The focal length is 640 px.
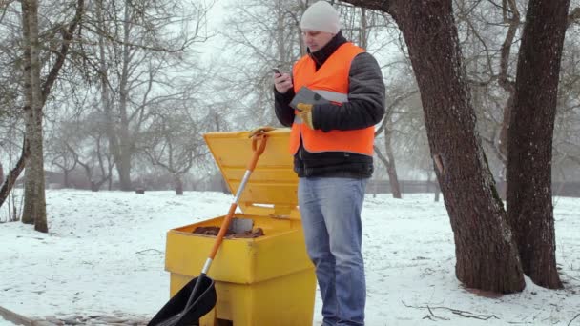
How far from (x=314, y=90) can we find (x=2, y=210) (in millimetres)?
12067

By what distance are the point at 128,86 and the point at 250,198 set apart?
95.3ft

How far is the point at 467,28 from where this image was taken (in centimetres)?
863

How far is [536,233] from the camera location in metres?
5.87

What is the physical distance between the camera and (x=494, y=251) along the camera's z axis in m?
5.45

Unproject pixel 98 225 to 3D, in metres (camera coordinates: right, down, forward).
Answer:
(-3.82, 1.25, 12.80)

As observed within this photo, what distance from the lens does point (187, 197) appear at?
19.4 metres

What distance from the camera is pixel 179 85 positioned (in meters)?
33.1

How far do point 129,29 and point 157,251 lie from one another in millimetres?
5127

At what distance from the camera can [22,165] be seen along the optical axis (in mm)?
12156

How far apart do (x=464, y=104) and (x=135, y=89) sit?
2995 centimetres

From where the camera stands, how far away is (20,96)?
12.7 meters

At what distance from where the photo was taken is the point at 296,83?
3629 mm

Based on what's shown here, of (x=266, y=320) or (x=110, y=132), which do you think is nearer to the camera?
(x=266, y=320)

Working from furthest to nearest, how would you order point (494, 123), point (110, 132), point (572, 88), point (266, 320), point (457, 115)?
point (110, 132) > point (494, 123) > point (572, 88) > point (457, 115) > point (266, 320)

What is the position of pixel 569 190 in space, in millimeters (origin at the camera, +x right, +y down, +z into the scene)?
(17494, 1699, 40031)

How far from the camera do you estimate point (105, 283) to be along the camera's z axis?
569 cm

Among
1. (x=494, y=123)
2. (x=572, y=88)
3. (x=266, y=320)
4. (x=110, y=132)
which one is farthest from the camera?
(x=110, y=132)

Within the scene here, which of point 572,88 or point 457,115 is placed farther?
point 572,88

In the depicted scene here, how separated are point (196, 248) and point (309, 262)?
2.25ft

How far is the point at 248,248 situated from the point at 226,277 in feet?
0.79

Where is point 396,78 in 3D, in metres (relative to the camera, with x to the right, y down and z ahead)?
(4.08, -3.24, 24.59)
